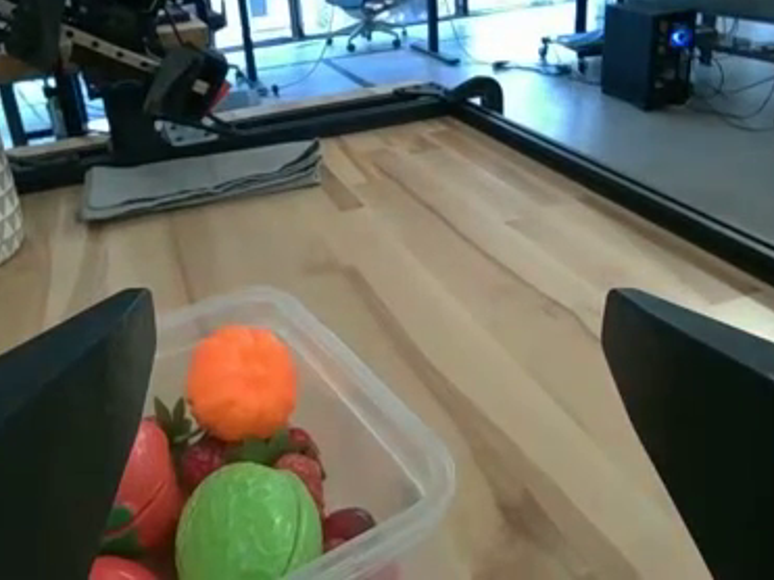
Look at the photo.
Can you tell how far the red fruit located at (349, 516) is from the camera? Measure in cm. No need to be exact. Answer: about 27 cm
Gripper-frame vertical error to the red fruit located at (349, 516)? Measure in cm. No need to be exact. Answer: down 16 cm
